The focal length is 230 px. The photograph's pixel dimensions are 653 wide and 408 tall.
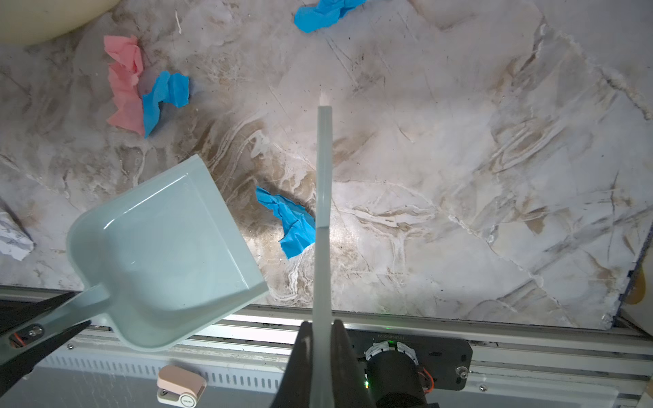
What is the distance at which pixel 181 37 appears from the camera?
233mm

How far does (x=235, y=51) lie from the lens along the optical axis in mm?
231

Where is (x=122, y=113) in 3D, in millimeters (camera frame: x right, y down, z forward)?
(-212, -89, 244)

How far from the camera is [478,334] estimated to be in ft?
0.928

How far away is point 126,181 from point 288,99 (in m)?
0.221

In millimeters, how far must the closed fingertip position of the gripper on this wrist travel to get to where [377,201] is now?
181

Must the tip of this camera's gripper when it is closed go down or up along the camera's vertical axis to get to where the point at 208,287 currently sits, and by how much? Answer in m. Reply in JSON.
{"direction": "down", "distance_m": 0.023}

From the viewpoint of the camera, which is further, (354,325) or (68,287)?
(68,287)

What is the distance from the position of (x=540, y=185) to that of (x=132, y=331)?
0.401 meters

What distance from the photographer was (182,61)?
0.238 m

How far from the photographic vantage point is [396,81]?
0.736 feet

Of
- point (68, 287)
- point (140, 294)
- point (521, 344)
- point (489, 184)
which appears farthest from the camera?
point (68, 287)

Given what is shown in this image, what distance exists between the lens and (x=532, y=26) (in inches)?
7.98

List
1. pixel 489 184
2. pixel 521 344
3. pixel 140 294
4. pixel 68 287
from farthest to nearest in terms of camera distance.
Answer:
pixel 68 287
pixel 521 344
pixel 489 184
pixel 140 294

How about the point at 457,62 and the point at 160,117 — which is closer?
the point at 457,62

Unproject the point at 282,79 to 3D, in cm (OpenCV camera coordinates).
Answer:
(-4.0, -11.7, 23.4)

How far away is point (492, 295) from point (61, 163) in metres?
0.544

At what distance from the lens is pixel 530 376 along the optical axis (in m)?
0.292

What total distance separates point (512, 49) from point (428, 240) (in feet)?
0.614

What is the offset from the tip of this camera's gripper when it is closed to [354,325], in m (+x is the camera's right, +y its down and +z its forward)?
(0.046, 0.102, 0.210)

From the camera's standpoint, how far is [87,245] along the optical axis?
7.14 inches

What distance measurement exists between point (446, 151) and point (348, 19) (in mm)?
153

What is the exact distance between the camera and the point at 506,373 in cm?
29.5

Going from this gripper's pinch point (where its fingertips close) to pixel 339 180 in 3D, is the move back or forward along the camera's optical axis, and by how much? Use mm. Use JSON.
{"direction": "forward", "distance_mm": 160}

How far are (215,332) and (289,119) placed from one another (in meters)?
0.294

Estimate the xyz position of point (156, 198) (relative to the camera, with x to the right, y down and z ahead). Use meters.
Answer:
(-0.141, -0.003, 0.196)

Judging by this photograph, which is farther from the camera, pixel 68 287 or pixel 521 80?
pixel 68 287
